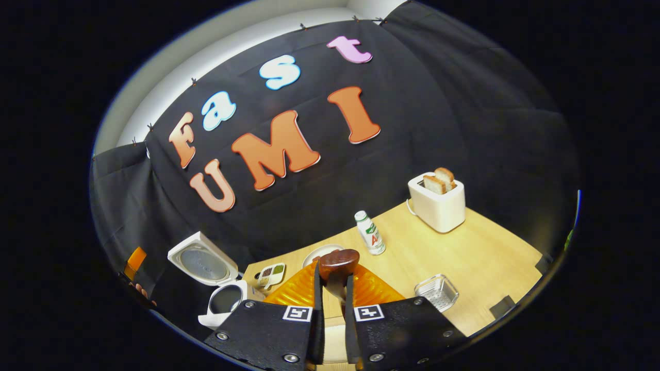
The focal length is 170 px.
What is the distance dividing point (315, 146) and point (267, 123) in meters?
0.267

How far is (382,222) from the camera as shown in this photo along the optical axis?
2.373 ft

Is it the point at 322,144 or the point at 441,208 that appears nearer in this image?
the point at 441,208

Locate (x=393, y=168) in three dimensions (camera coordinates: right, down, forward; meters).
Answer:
(0.319, -0.118, 0.804)

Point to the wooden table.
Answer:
(479, 257)

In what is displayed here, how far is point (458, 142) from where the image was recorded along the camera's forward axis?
70.8 centimetres

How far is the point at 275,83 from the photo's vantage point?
624 mm

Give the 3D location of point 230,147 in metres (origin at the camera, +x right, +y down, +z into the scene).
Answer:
(-0.509, -0.241, 0.704)

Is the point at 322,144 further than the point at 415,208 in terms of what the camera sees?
Yes

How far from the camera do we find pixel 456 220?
421 mm

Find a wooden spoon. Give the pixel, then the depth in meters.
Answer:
[338,263], 0.107 meters

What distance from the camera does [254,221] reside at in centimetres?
86.2

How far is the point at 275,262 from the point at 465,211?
93.5cm

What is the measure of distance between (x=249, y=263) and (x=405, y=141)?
1.360 metres

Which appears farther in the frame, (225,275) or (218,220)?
(218,220)

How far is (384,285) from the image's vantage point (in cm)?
9.1

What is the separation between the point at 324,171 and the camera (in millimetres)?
790

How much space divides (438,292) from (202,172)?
1190mm

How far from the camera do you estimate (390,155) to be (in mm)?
783
